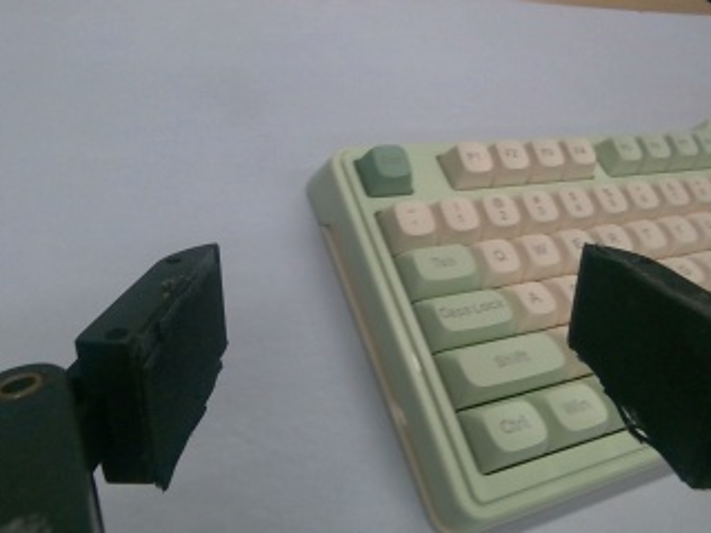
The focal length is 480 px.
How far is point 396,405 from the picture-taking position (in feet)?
0.509

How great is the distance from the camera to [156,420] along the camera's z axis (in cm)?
6.8

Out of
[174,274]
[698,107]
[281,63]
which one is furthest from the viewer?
[698,107]

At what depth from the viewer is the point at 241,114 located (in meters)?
0.242

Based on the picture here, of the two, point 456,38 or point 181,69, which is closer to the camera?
point 181,69

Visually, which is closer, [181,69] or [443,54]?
[181,69]

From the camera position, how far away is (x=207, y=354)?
8.8 cm

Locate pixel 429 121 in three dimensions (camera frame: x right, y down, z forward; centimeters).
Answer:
(4.2, -8.2, 27.3)

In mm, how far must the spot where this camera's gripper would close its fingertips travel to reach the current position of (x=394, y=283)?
51

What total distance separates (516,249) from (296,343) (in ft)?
0.290

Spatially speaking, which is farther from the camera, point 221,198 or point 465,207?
point 221,198

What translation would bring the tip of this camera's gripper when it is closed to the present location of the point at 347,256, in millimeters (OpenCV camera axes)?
(-11, -6, 69)

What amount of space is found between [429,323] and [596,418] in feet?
0.186

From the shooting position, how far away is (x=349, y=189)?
184 millimetres

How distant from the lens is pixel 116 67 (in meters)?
0.244

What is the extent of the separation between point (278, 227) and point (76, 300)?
0.262 ft

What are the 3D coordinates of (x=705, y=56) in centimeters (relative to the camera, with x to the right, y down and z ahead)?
(30.4, -18.2, 42.0)

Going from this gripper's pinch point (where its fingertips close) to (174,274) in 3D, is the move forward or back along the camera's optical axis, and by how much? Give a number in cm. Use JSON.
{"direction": "back", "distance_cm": 2.9}

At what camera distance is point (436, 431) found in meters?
0.138

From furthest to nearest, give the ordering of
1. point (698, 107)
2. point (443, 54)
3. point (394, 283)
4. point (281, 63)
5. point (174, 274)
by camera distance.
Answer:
point (698, 107), point (443, 54), point (281, 63), point (394, 283), point (174, 274)

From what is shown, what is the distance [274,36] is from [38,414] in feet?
0.932

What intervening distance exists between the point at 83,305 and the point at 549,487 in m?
0.158

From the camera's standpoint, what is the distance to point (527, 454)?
136 millimetres

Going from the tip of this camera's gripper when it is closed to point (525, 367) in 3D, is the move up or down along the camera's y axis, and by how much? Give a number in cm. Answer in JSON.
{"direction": "down", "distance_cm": 2.9}

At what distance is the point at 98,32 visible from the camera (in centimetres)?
26.1

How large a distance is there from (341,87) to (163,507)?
0.741 feet

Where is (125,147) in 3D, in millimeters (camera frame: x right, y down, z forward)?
(-102, -53, 212)
